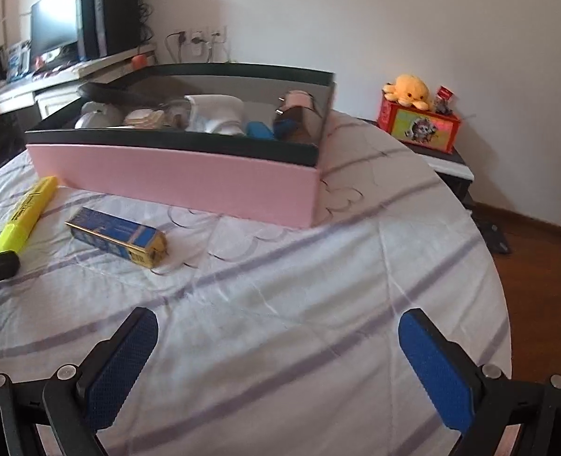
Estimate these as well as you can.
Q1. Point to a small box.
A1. (118, 237)

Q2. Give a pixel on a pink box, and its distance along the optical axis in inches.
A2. (169, 173), 7.3 inches

